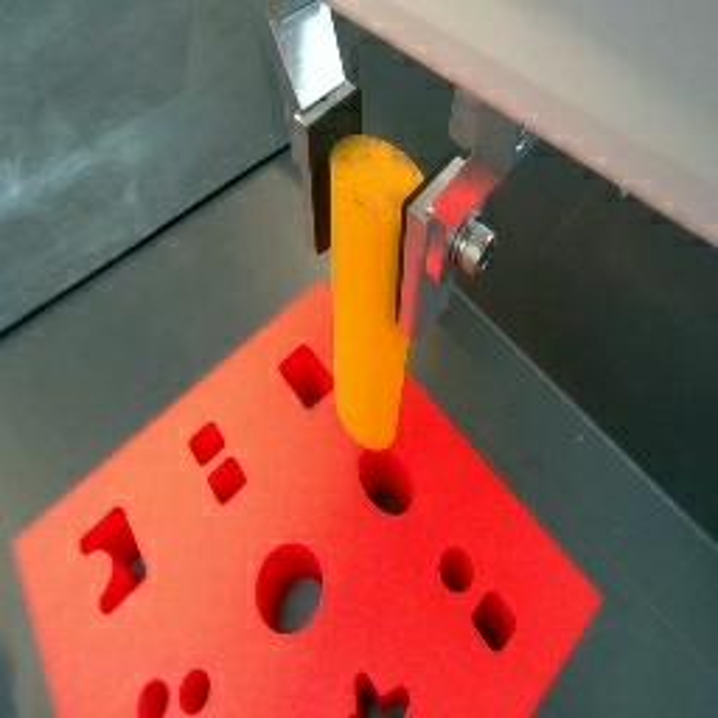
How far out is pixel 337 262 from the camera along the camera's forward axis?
0.474 ft

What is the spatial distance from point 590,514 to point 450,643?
5.23 inches

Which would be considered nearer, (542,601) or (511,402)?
(542,601)

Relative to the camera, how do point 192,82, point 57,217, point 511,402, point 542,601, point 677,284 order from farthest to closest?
1. point 192,82
2. point 57,217
3. point 511,402
4. point 677,284
5. point 542,601

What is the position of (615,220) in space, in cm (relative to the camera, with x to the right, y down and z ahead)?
(16.0, -6.3, 26.1)

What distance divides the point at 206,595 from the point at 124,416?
16.4 cm

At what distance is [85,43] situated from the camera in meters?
0.410

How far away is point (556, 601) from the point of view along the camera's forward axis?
0.217 metres

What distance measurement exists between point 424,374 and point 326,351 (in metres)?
0.088

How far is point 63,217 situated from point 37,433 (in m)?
0.157

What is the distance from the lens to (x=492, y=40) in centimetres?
7.2

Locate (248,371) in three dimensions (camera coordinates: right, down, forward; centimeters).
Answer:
(-6.9, 0.6, 29.3)

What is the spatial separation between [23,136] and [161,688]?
15.08 inches

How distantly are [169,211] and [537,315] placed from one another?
350 millimetres

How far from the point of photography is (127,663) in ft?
0.710

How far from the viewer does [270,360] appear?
0.972 ft

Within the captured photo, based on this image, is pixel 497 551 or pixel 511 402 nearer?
pixel 497 551

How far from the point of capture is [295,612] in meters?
0.264

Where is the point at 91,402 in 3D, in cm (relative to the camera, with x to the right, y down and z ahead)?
(-21.0, 2.6, 35.1)

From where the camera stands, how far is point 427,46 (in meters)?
0.081

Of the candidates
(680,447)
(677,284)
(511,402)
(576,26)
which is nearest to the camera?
(576,26)

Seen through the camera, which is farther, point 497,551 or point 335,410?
point 335,410

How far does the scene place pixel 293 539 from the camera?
0.240m
